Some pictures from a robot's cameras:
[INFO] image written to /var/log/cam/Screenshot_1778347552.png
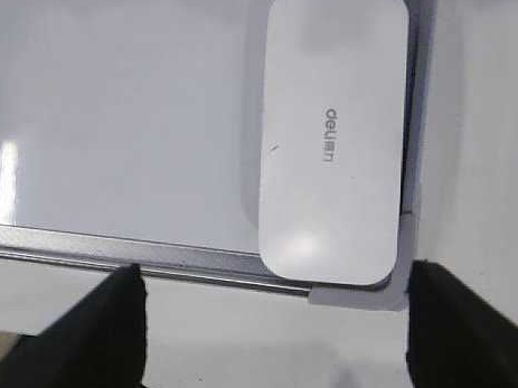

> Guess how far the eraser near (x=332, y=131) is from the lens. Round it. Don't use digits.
twenty-four centimetres
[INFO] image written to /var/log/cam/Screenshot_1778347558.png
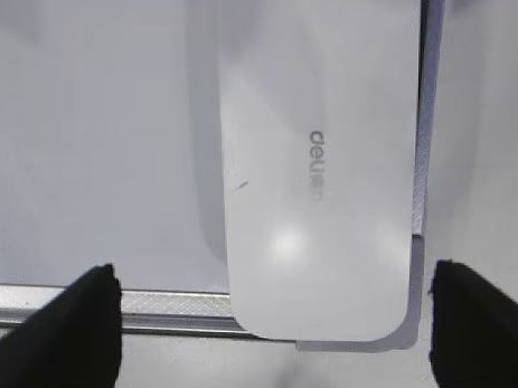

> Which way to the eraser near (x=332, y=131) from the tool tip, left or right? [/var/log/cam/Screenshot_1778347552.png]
right
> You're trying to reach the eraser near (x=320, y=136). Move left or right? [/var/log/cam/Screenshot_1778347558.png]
right
